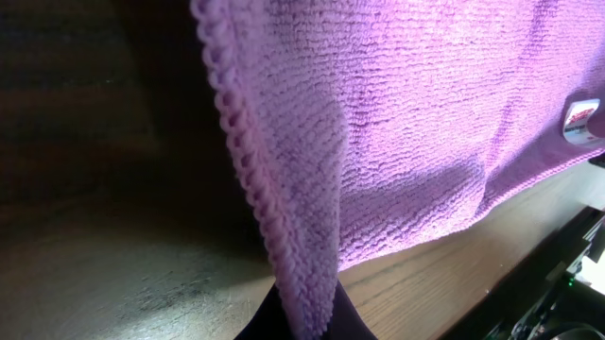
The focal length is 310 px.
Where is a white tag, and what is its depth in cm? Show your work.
Location: (579, 136)
Opposite edges: (579, 101), (584, 145)
Size in the image = √((584 - 579)² + (145 - 101)²) = 44 px
Actual size ≈ 2.9 cm
Distance from the camera = focal length · actual size / size in the image = 310 · 2.9 / 44 = 20.4 cm
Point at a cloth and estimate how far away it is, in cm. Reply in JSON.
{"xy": [391, 100], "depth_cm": 9.8}
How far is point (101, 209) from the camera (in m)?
0.062
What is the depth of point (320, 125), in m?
0.082
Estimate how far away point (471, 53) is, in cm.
11.2
